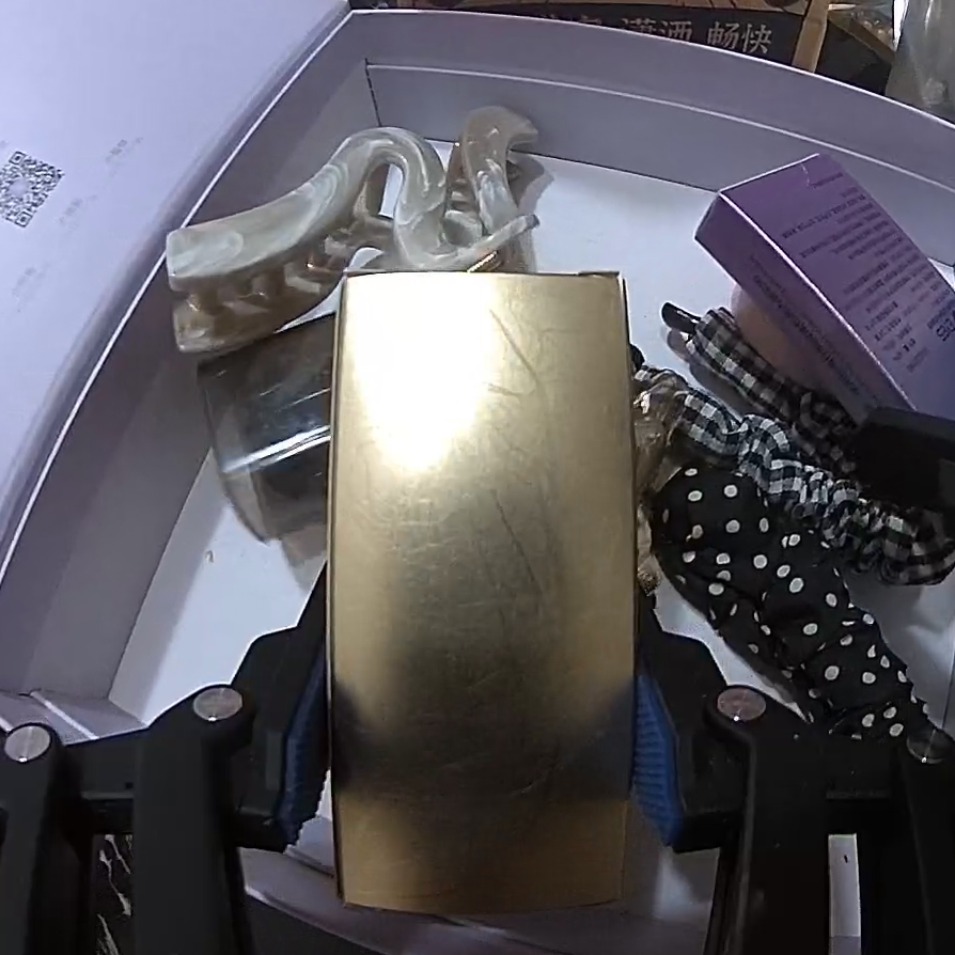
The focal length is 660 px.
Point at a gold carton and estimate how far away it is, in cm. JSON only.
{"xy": [476, 520], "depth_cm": 9.2}
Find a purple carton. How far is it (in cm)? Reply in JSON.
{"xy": [872, 285], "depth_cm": 12.2}
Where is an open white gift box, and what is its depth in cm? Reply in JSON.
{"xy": [71, 542], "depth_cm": 12.8}
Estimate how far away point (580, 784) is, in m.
0.081
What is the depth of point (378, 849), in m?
0.075
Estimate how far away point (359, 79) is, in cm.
19.9
